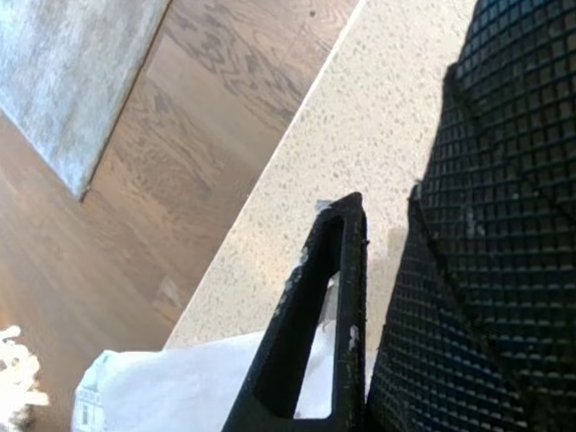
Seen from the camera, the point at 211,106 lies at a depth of 1.7 m.
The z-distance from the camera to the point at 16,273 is 2.3 m.
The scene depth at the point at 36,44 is 2.2 m.
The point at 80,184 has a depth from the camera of 2.1 m.
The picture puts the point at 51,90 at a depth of 2.2 m.
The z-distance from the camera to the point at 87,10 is 2.0 m.
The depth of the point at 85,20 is 2.0 m.
